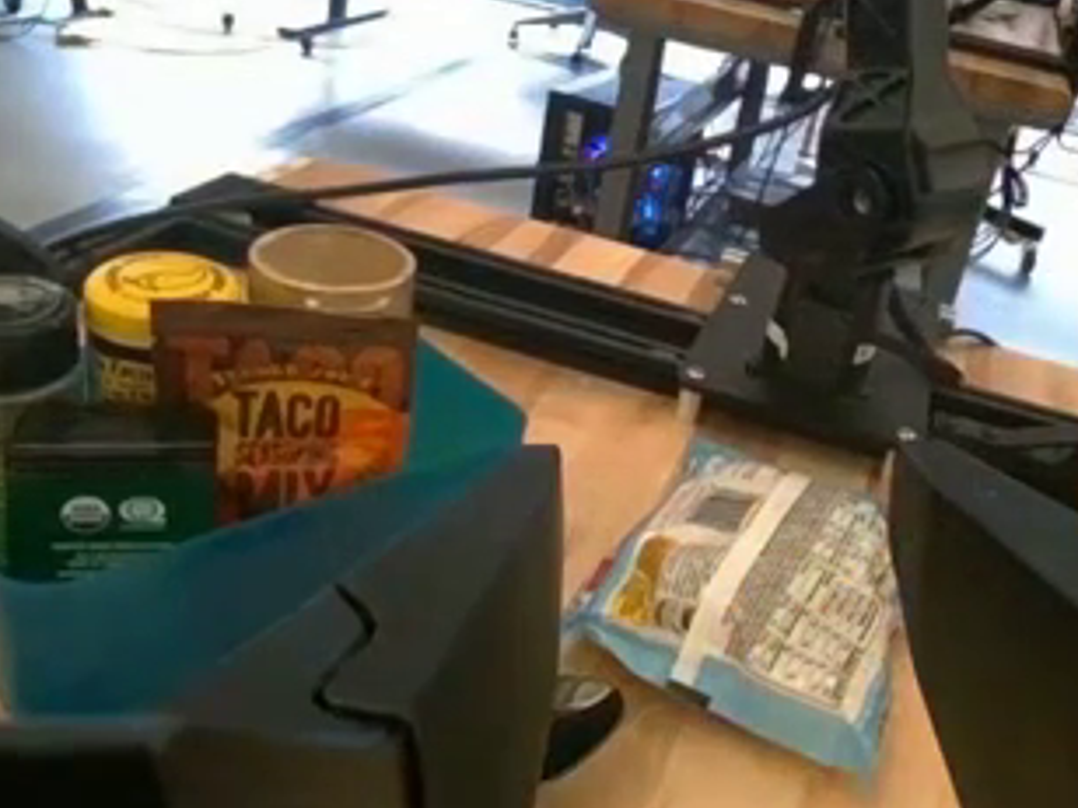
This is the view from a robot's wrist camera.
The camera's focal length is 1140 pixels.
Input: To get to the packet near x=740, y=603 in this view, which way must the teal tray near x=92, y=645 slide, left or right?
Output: right
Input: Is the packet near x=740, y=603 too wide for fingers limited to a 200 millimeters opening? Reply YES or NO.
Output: NO
